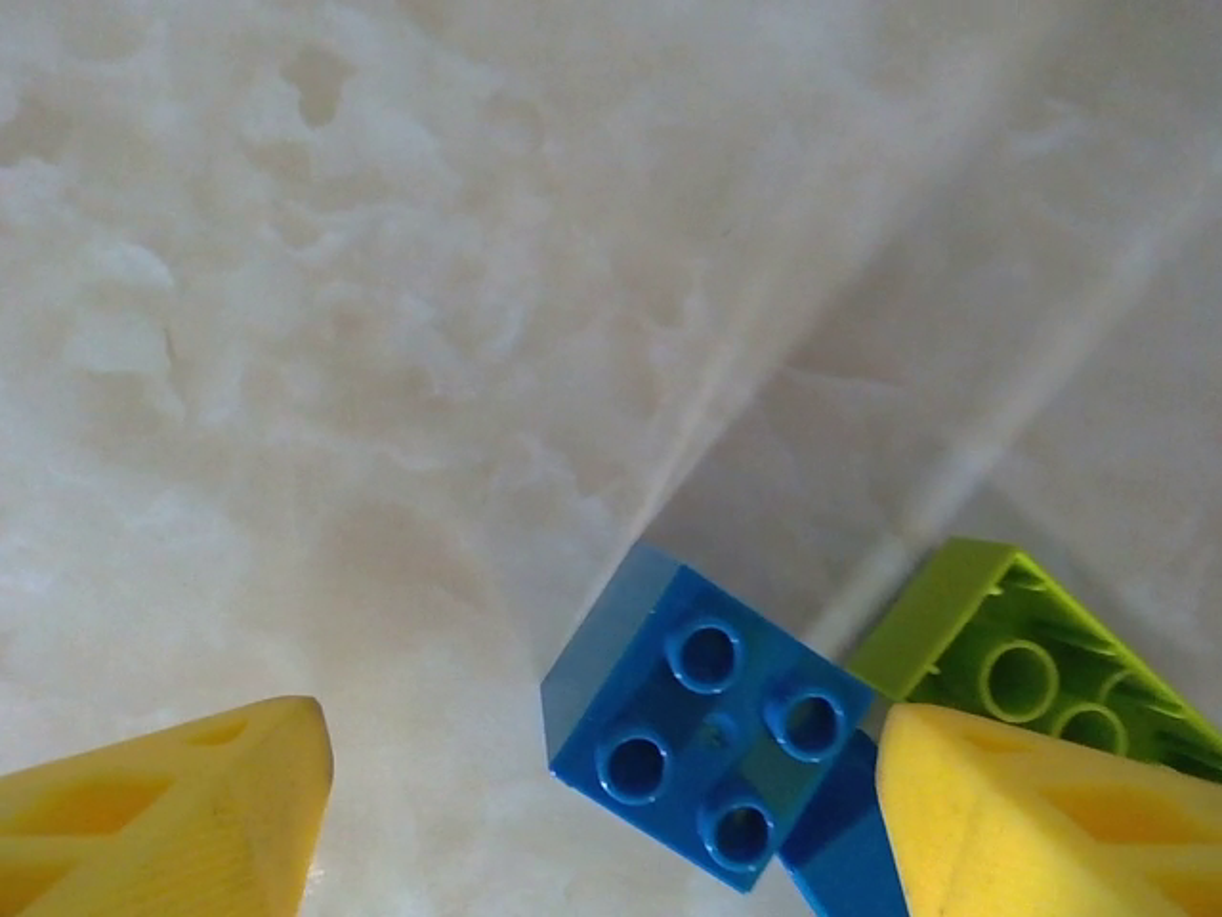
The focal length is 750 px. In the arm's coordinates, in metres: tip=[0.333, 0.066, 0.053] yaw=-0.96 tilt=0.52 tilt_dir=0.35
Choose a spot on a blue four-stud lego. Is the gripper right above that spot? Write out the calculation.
Blue four-stud lego: at (718, 734)
Where the gripper would land: (601, 731)
Offset right in the image ≈ 0.015 m
Offset up in the image ≈ -0.001 m
Image right, in the arm's axes = (cos(yaw), sin(yaw)) = (cos(-0.96), sin(-0.96)) = (0.574, -0.819)
Image up, in the arm's axes = (-sin(yaw), cos(yaw)) = (0.819, 0.574)
Move = offset right × image right + offset up × image up = 0.015 × (0.574, -0.819) + (-0.001) × (0.819, 0.574) = (0.008, -0.013) m
Target = tip + move = (0.333, 0.066) + (0.008, -0.013) = (0.341, 0.053) m
Distance to move = √(0.008² + (-0.013)²) = 0.015 m
Lined up (within 0.02 m)? 0.015 < 0.02, so yes
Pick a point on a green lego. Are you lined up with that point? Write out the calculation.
Green lego: at (1020, 661)
Where the gripper would land: (601, 731)
Offset right in the image ≈ 0.072 m
Offset up in the image ≈ 0.003 m
Image right, in the arm's axes = (cos(yaw), sin(yaw)) = (cos(-0.96), sin(-0.96)) = (0.574, -0.819)
Image up, in the arm's axes = (-sin(yaw), cos(yaw)) = (0.819, 0.574)
Move = offset right × image right + offset up × image up = 0.072 × (0.574, -0.819) + 0.003 × (0.819, 0.574) = (0.044, -0.057) m
Target = tip + move = (0.333, 0.066) + (0.044, -0.057) = (0.377, 0.009) m
Distance to move = √(0.044² + (-0.057)²) = 0.072 m
Lined up (within 0.02 m)? 0.072 ≥ 0.02, so no
